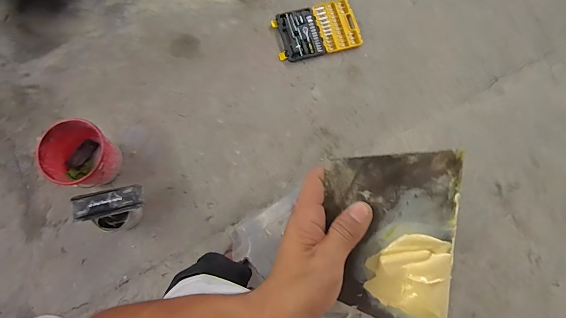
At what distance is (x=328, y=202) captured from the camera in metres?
0.278

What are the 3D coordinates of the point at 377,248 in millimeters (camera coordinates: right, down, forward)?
(74, 71, 267)

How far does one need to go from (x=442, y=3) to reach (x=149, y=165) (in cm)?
176.5

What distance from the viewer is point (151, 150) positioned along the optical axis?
1526mm

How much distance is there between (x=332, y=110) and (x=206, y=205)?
76.9 centimetres

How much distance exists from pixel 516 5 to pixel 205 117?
5.623ft

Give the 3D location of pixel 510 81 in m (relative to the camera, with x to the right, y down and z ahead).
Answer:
(1.134, -0.389, 1.703)

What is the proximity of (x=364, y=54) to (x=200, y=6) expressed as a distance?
0.903m

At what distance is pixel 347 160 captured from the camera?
0.272 meters

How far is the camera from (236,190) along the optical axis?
61.19 inches

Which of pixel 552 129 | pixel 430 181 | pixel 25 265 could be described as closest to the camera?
pixel 430 181

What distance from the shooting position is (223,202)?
1.472 meters

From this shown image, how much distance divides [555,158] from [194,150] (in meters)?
1.745

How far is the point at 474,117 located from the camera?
1.711 meters

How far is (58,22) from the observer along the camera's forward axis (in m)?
1.609

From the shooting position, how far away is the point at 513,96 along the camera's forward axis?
66.57 inches

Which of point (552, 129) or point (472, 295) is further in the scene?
point (552, 129)

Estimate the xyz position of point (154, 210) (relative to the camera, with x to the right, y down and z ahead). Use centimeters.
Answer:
(-59.5, 24.0, 147.6)

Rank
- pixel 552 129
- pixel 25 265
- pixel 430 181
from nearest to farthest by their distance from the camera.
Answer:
pixel 430 181 → pixel 25 265 → pixel 552 129

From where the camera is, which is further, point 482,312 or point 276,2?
point 276,2

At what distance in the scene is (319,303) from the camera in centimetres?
24.7

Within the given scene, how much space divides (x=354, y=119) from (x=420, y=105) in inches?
13.75

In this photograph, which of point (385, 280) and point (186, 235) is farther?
point (186, 235)
